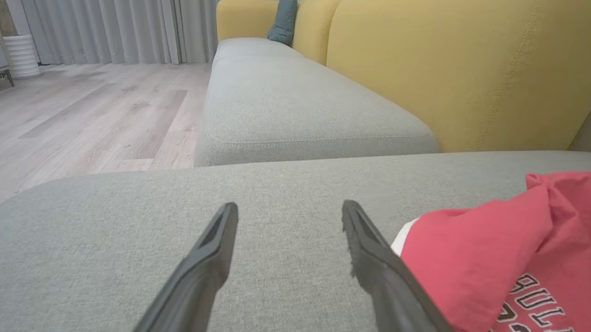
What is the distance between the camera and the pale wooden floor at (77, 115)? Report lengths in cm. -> 155.6
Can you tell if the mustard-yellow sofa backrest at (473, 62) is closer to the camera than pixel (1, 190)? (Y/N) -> Y
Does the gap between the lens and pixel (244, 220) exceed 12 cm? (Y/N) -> Y
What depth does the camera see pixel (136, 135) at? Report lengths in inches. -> 52.8
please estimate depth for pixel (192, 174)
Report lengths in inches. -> 13.5
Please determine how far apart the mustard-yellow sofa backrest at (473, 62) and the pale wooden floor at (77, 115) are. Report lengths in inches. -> 77.2
